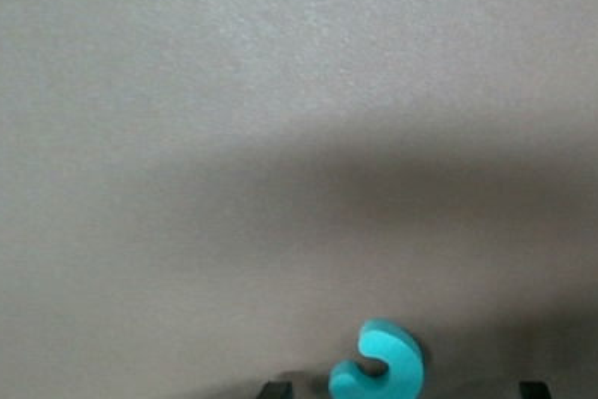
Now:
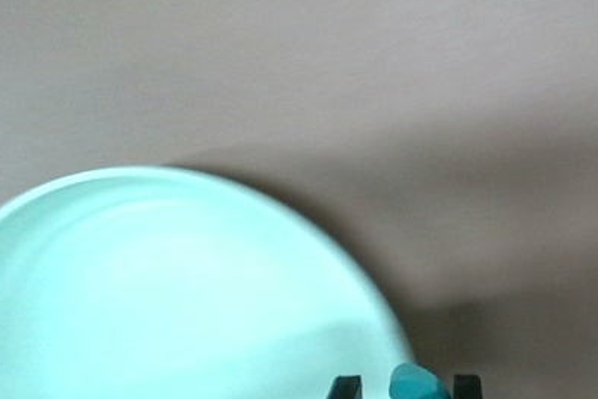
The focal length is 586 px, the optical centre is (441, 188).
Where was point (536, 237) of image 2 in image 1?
out of view
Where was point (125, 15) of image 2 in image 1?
out of view
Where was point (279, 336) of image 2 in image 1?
out of view
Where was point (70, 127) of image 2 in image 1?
out of view
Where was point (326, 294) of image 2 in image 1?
out of view
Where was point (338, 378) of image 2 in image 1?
on the gripper
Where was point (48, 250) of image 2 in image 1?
out of view
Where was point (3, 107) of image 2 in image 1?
out of view
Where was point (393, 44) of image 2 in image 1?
out of view
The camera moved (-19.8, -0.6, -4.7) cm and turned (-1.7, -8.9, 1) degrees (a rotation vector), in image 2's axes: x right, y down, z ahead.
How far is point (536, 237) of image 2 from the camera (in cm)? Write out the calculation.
Match in image 1: out of view, so can't triangulate
Depth: about 21.9 cm
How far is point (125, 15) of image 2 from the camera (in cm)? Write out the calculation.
Match in image 1: out of view, so can't triangulate
Depth: about 21.9 cm
